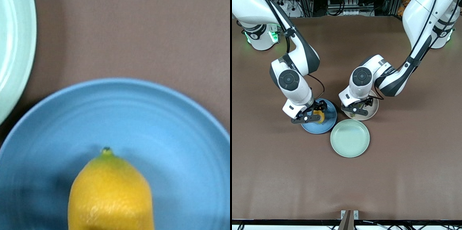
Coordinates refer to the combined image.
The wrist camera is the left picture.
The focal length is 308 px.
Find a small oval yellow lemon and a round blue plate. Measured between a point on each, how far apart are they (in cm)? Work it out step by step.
Small oval yellow lemon: at (111, 214), depth ≈ 19.1 cm
Round blue plate: at (194, 154), depth ≈ 23.6 cm
Offset across the image ≈ 7.0 cm
Depth offset = 23.6 - 19.1 = 4.5 cm
Straight-line distance = √(offset across the image² + depth offset²) = √(7.0² + 4.5²) = 8.3 cm
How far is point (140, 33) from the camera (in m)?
0.234
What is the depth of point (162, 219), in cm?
24.9
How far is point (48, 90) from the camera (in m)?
0.244
